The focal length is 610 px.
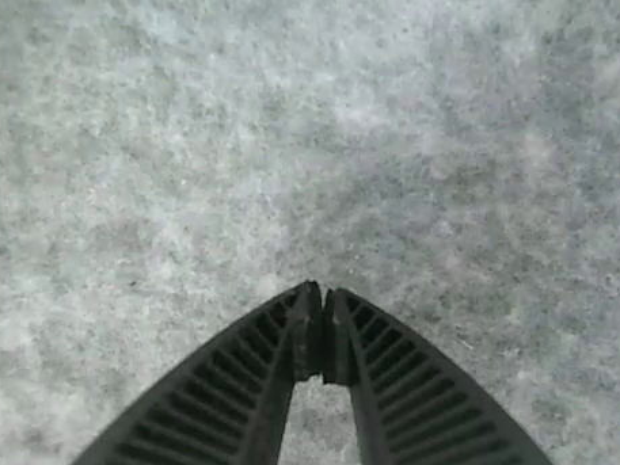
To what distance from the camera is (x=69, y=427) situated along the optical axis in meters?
0.148

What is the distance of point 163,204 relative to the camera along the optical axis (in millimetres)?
139

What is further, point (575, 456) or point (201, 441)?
point (575, 456)

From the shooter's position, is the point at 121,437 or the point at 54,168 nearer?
the point at 121,437

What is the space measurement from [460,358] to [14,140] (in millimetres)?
111

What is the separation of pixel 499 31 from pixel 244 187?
66 mm

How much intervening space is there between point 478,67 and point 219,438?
0.093 meters

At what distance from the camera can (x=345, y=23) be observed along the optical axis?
132mm

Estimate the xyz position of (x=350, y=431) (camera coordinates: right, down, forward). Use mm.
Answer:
(10, 46, 146)

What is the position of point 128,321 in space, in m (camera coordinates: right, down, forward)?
(-0.041, 0.020, 0.144)

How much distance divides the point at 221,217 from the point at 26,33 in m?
0.057

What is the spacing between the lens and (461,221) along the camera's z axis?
0.138 meters

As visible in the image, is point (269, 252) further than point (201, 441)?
Yes

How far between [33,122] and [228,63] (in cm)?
4.4

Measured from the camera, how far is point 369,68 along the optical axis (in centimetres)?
13.3

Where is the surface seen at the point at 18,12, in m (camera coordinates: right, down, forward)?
(-0.062, -0.047, 0.134)

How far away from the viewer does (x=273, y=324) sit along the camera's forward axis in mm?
119

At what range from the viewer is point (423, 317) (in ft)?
0.466

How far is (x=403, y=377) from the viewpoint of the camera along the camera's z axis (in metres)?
0.104

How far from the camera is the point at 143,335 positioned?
0.474 ft

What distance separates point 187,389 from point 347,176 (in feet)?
0.194
